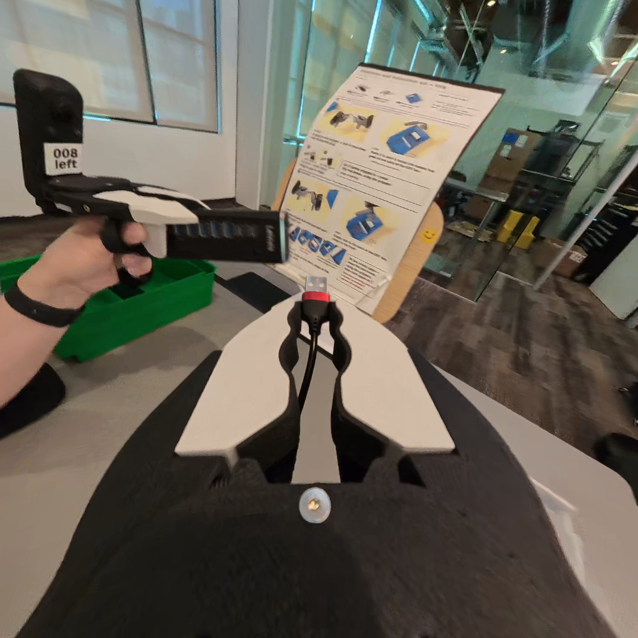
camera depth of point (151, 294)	19.0 in
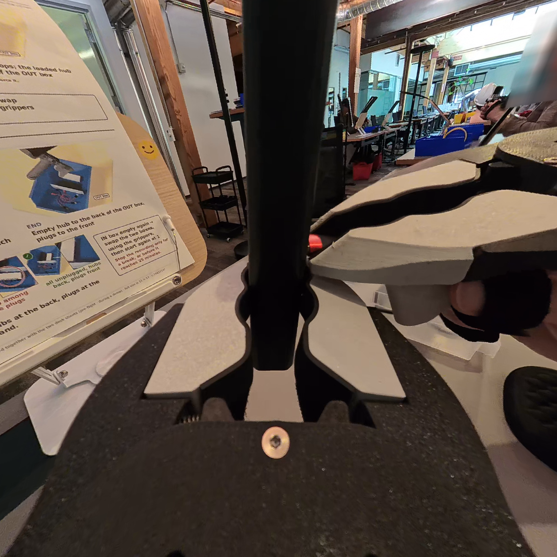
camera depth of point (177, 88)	93.8 in
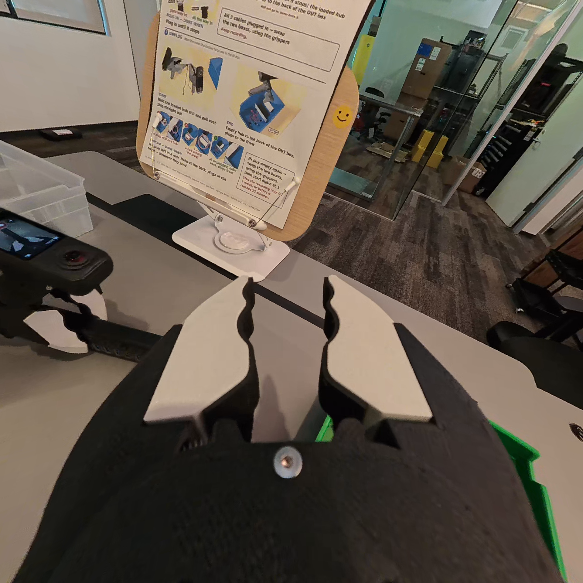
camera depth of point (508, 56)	153.7 in
